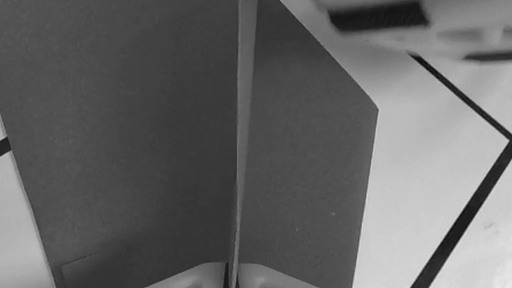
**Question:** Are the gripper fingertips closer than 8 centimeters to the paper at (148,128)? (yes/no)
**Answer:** yes

